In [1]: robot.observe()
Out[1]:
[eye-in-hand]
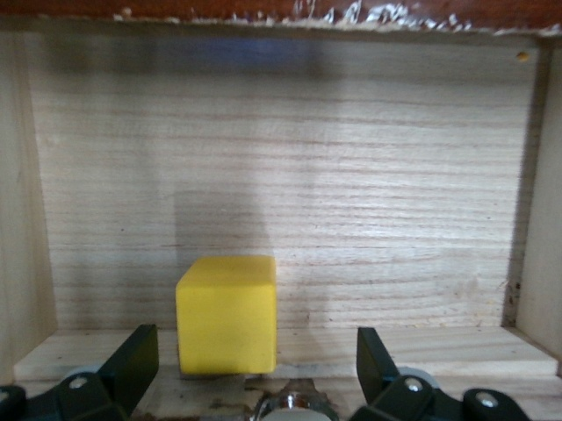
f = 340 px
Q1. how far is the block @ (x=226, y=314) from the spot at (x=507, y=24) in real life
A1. 6.4 inches.

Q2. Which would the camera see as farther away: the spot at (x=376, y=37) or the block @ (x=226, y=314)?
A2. The block @ (x=226, y=314).

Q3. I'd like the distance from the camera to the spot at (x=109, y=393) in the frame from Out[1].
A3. 4.4 inches.

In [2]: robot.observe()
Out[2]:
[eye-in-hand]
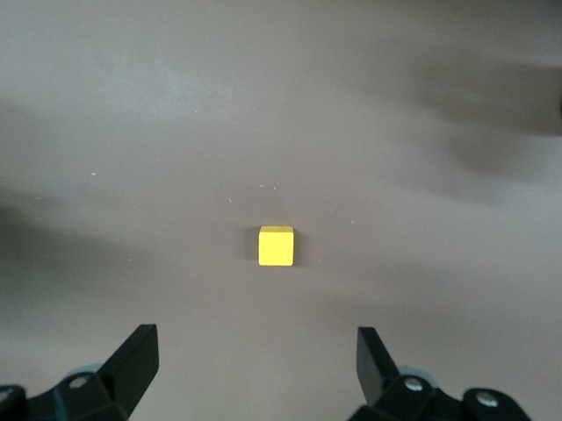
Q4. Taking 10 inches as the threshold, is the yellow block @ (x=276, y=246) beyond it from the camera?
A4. Yes.

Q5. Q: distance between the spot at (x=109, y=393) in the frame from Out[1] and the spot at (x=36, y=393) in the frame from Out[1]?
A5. 3.8 inches.

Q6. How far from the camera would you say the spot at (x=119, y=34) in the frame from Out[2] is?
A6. 19.5 inches.

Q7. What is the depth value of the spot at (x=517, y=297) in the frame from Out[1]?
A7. 8.6 inches.

